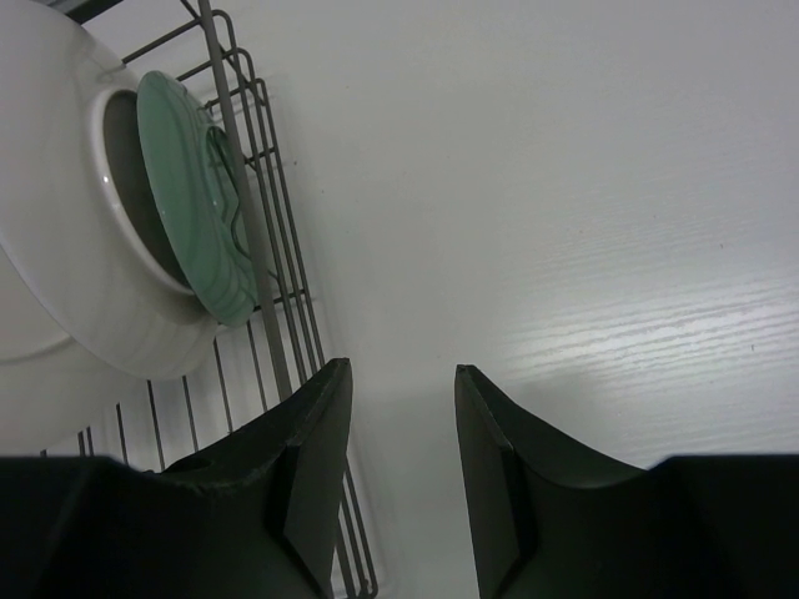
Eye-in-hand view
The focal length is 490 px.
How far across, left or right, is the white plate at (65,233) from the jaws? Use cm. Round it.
14 centimetres to the left

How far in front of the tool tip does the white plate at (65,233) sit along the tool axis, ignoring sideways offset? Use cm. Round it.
7 centimetres

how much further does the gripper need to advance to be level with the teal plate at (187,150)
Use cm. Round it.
14 centimetres

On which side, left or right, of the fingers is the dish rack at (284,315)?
left

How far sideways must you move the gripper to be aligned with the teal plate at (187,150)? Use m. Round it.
0.11 metres to the left

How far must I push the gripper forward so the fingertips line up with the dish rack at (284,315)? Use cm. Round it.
15 centimetres

